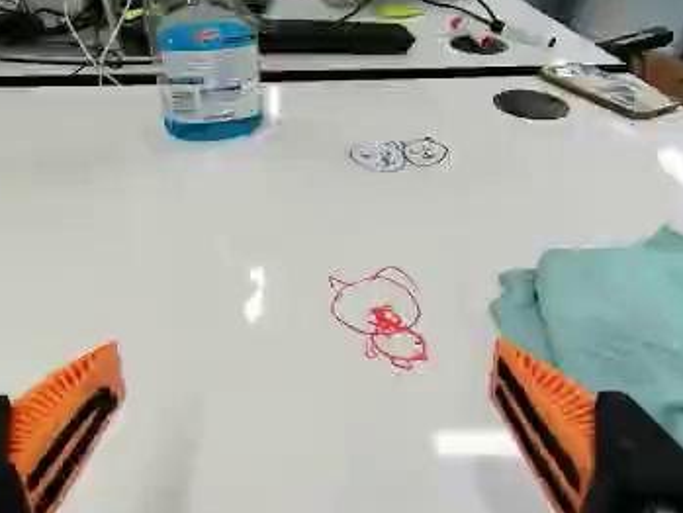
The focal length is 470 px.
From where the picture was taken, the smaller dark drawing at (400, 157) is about 19.4 inches away.
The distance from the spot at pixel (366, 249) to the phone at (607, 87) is 18.5 inches.
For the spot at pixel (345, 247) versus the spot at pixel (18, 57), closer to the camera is the spot at pixel (345, 247).
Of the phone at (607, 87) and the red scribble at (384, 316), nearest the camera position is the red scribble.
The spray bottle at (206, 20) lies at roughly 16.9 inches from the camera.
